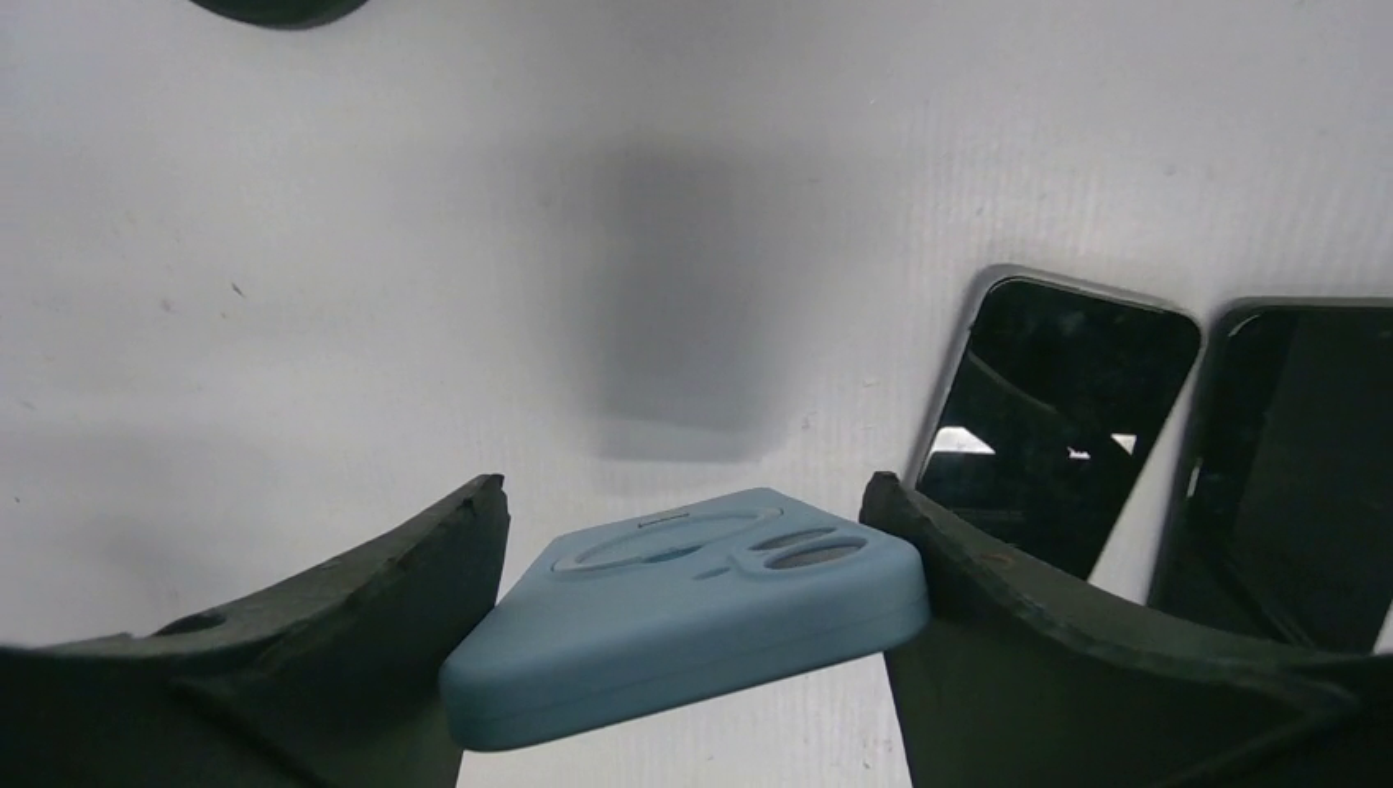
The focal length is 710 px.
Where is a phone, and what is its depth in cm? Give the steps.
Pixel: (1076, 352)
Endpoints: (952, 356), (1148, 452)
Apparent size = √((1148 - 952)² + (452 - 356)²) = 218 px
True size ≈ 7.4 cm
Depth = focal length · true size / apparent size = 710 · 7.4 / 218 = 24.1 cm
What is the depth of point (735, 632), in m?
0.090
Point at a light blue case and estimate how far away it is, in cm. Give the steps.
Pixel: (679, 606)
Endpoints: (442, 668), (909, 544)
Apparent size = √((909 - 442)² + (668 - 544)²) = 483 px
True size ≈ 6.6 cm
Depth = focal length · true size / apparent size = 710 · 6.6 / 483 = 9.7 cm
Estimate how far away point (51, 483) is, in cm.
32.4
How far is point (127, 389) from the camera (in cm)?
30.0
